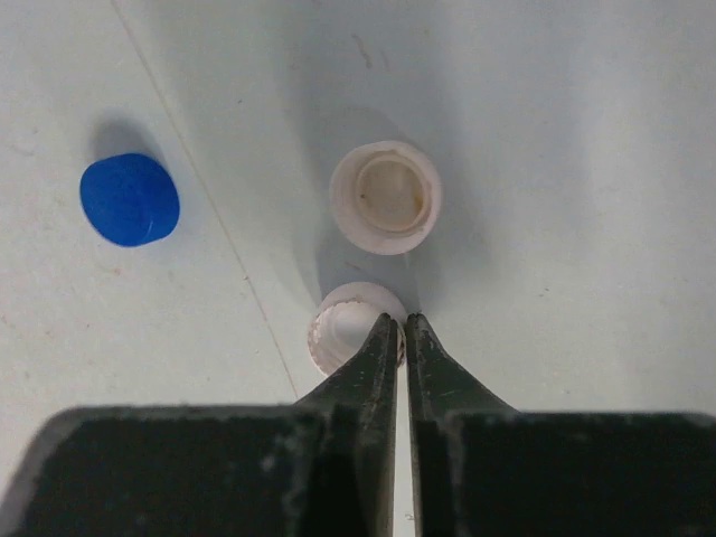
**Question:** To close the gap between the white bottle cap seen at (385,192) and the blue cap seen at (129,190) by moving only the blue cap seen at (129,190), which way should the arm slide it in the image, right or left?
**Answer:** Right

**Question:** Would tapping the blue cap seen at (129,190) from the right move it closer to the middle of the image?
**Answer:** No

